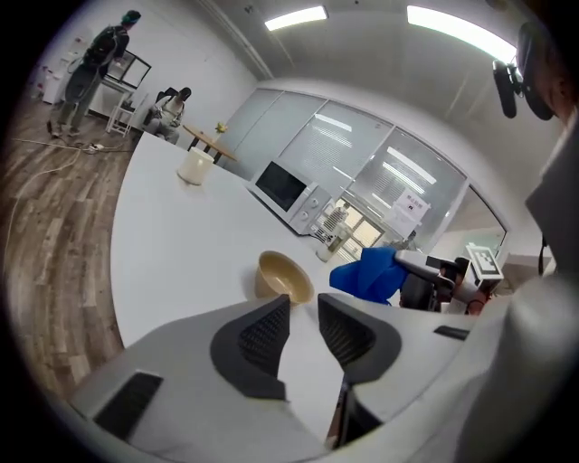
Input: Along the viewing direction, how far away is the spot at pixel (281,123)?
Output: 1.940 metres.
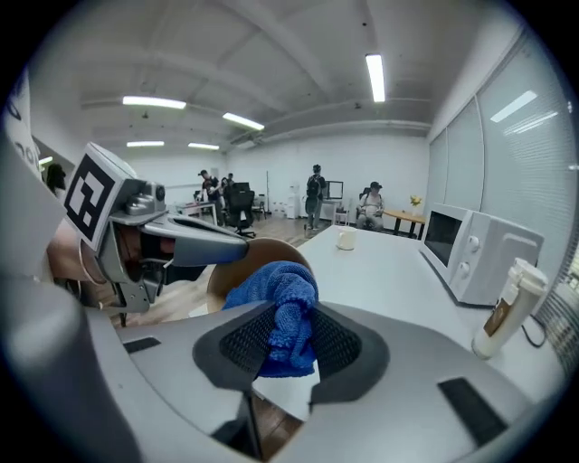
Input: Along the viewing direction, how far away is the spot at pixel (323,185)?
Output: 3.052 metres.
